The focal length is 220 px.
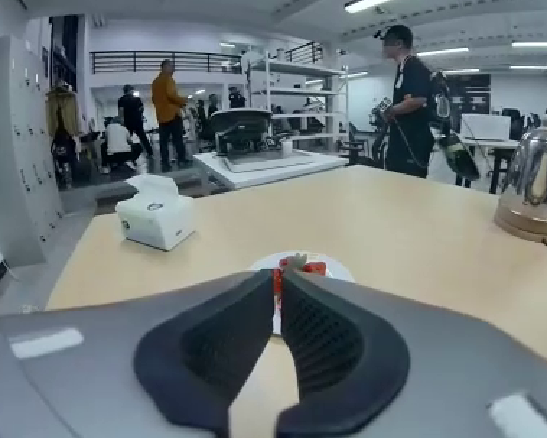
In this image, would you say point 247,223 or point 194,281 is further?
point 247,223

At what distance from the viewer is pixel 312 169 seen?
34.98 inches

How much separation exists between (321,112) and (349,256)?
12.989ft

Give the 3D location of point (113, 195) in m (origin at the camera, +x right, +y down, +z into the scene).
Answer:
(-1.999, -0.197, 2.397)

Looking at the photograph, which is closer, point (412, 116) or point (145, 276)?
point (145, 276)

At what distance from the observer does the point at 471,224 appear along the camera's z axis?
1.214 feet

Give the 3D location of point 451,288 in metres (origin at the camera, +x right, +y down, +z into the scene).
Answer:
(0.235, 0.106, 0.250)

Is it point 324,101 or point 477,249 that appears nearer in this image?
point 477,249

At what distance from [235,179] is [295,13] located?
3.385m

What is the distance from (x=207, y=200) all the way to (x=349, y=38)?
4861mm

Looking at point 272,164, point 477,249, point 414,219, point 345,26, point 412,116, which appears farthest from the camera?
point 345,26

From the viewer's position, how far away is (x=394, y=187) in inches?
24.20

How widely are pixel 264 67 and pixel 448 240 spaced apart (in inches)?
133.41

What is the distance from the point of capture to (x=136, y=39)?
3956 millimetres

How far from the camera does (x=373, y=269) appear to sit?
31.6 centimetres

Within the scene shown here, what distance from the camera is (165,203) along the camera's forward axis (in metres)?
0.379

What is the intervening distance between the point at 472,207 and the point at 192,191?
276.4 centimetres

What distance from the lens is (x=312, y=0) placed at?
6.719 feet

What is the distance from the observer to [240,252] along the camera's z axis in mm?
385

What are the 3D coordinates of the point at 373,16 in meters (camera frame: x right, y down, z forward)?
(1.779, -3.435, 2.534)

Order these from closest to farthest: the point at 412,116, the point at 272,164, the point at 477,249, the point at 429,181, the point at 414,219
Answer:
the point at 477,249 → the point at 414,219 → the point at 429,181 → the point at 272,164 → the point at 412,116

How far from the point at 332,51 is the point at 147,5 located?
357.4 centimetres

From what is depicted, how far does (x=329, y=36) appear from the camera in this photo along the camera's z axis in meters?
3.371
